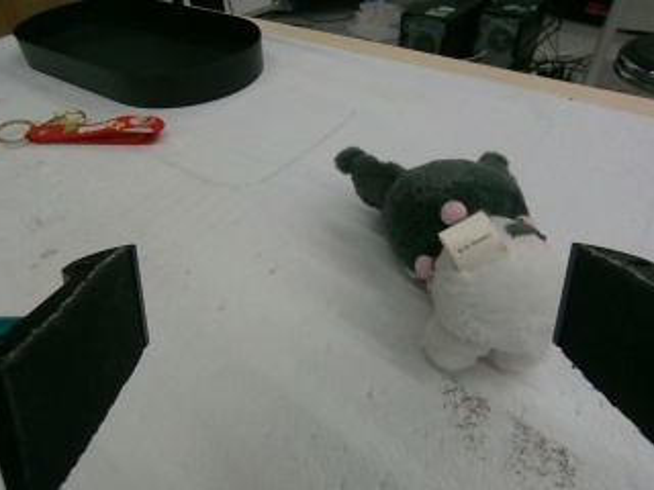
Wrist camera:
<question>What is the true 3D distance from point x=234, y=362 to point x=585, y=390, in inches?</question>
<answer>5.5 inches</answer>
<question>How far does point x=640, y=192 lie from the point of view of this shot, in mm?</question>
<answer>270 millimetres</answer>
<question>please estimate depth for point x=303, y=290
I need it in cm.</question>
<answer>21.4 centimetres</answer>
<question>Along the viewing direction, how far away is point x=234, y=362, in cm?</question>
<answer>18.6 centimetres</answer>
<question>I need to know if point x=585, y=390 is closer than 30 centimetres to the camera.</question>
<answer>yes</answer>
